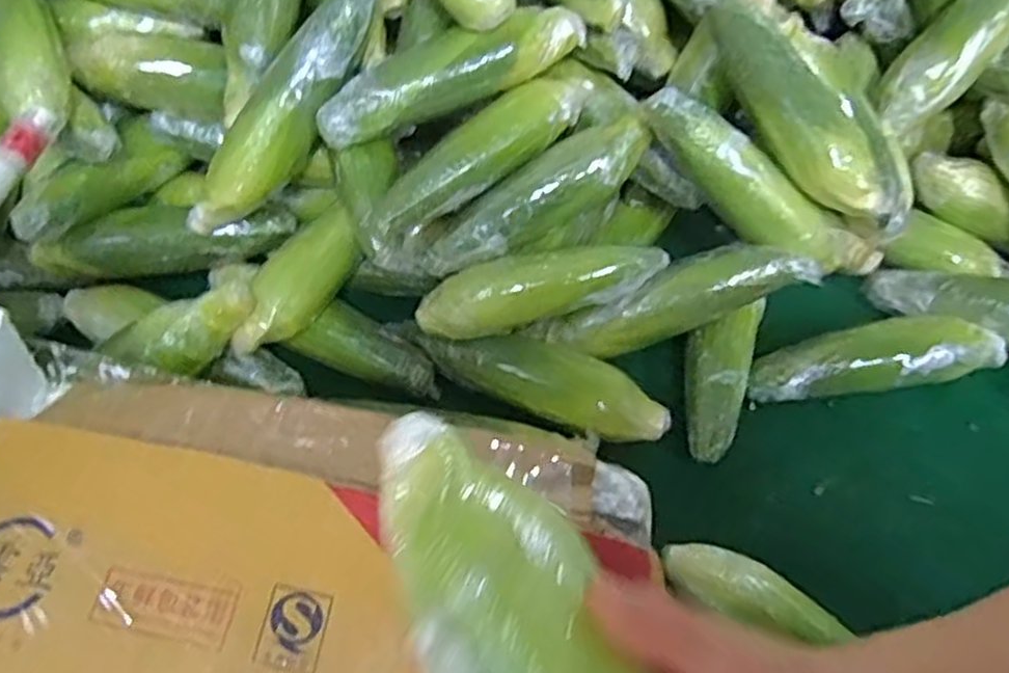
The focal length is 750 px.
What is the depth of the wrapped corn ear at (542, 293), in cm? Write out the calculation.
Edges: (416, 324), (662, 250)
True size ≈ 22.6 cm
Size in the image = sqrt((662 - 416)^2 + (324 - 250)^2) = 257 px
Distance = focal length * true size / size in the image = 750 * 22.6 / 257 = 66.0 cm
